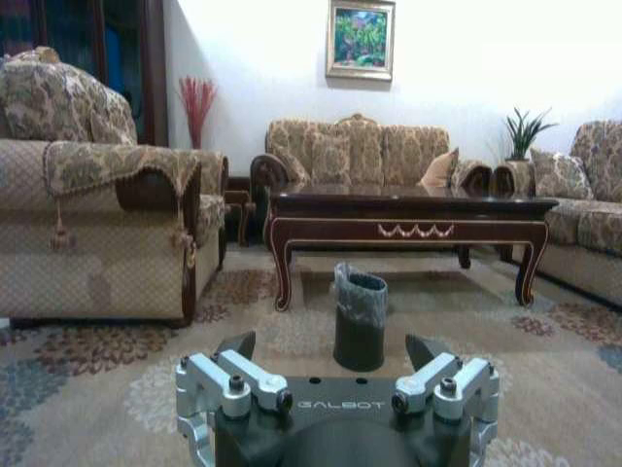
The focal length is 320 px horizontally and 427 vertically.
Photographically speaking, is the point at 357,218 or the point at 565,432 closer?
the point at 565,432

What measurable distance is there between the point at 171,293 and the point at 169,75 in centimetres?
263.9

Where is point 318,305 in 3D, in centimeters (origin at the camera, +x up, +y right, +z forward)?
(-31.4, 2.1, 185.9)

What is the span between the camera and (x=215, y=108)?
3536mm

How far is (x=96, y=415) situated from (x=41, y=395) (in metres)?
0.264

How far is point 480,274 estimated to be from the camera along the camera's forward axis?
2456 mm

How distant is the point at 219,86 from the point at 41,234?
2425mm

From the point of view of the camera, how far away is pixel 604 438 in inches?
39.98

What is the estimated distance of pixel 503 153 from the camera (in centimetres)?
380.9

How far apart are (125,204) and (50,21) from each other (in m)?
2.720

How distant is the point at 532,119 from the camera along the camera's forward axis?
3.829m

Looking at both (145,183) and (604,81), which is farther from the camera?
(604,81)

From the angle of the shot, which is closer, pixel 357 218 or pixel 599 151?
pixel 357 218

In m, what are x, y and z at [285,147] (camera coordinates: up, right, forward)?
(0.696, -0.313, 3.336)

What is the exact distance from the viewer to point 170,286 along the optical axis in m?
1.504

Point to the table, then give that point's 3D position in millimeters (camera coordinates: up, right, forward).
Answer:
(408, 219), at (66, 534, 1784)

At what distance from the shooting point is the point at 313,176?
128.18 inches

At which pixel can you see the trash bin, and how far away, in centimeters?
(360, 317), 126.8 centimeters

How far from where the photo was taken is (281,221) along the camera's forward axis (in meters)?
1.726
